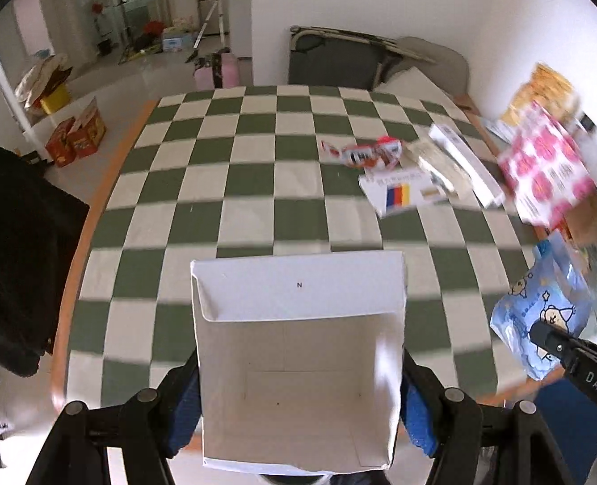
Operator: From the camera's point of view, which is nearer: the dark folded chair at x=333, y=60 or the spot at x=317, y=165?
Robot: the spot at x=317, y=165
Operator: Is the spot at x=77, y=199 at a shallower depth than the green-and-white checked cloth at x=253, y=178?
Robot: no
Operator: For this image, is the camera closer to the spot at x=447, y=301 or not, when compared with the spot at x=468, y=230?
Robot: yes
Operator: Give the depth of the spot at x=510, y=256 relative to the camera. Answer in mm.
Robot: approximately 391mm
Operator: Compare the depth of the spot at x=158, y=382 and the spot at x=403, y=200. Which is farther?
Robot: the spot at x=403, y=200
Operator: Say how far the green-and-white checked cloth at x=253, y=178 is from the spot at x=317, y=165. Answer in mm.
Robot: approximately 110mm
